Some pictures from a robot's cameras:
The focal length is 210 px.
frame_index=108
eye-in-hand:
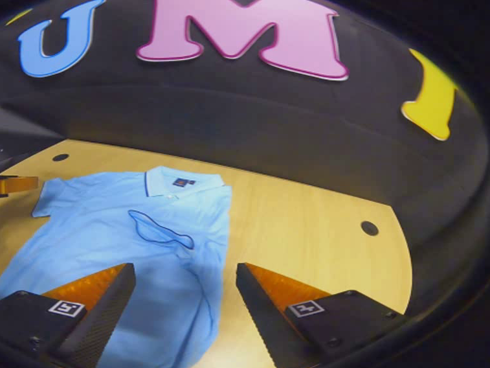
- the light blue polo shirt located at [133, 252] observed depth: 27 cm
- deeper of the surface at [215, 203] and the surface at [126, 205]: the surface at [215, 203]
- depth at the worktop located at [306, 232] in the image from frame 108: 41 cm
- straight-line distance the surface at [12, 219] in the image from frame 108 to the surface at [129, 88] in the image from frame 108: 43 cm
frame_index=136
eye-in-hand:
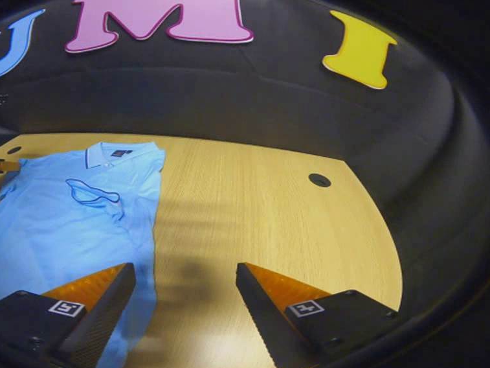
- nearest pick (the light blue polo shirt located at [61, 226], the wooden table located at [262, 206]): the light blue polo shirt
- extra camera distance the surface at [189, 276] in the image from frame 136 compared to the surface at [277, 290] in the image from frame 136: 13 cm
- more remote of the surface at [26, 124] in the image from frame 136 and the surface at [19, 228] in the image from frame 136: the surface at [26, 124] in the image from frame 136
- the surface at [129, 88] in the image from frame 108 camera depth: 37 cm
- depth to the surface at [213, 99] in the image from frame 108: 39 cm
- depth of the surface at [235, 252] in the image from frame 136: 28 cm
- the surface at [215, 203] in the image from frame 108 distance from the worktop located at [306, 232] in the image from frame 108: 21 cm
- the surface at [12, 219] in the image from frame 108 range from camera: 21 cm
